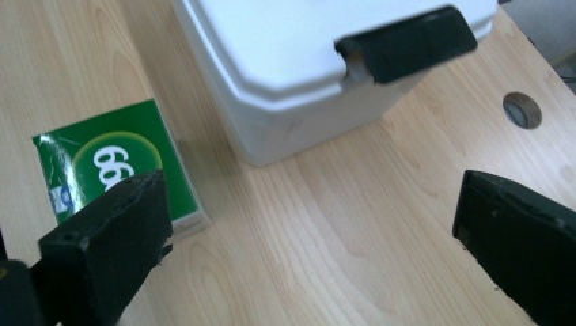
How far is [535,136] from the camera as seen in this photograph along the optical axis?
13.04 inches

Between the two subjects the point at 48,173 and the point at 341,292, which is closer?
the point at 48,173

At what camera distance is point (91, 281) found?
5.6cm

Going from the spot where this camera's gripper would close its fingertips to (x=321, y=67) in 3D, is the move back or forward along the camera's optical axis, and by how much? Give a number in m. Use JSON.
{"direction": "forward", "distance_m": 0.029}

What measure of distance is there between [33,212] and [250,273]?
0.180 m

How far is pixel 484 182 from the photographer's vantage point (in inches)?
2.97

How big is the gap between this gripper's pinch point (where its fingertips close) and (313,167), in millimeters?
169

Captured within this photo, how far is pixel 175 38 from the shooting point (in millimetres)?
305

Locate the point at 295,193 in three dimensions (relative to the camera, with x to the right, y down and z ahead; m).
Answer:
(0.007, 0.028, 0.270)

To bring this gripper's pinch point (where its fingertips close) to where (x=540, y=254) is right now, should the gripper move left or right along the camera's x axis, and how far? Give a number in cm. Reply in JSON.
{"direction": "right", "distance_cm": 4.4}

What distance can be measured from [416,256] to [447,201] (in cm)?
6.5

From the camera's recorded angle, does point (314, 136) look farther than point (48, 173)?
Yes

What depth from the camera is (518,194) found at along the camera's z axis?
0.225 feet

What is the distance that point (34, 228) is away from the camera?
0.230 m

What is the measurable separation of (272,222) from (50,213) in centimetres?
17.8

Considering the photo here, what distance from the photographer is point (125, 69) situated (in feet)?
0.936

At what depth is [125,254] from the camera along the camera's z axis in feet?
0.217

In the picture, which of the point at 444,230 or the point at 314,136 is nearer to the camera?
the point at 314,136

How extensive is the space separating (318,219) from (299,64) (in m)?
0.160

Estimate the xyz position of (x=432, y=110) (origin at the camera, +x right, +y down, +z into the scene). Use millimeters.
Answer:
(159, -57, 322)

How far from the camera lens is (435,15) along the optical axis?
14.8 cm

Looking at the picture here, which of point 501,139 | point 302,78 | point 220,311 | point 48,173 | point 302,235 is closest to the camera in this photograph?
point 302,78

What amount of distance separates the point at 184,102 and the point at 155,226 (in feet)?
0.743

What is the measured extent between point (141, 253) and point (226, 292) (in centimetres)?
18.2

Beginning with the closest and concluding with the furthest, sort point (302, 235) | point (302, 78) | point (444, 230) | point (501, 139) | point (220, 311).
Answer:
point (302, 78) → point (220, 311) → point (302, 235) → point (444, 230) → point (501, 139)

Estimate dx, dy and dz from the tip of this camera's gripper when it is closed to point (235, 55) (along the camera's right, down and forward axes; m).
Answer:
(-0.033, -0.057, 0.025)

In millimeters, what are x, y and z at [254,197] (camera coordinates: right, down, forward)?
(-29, 31, 263)
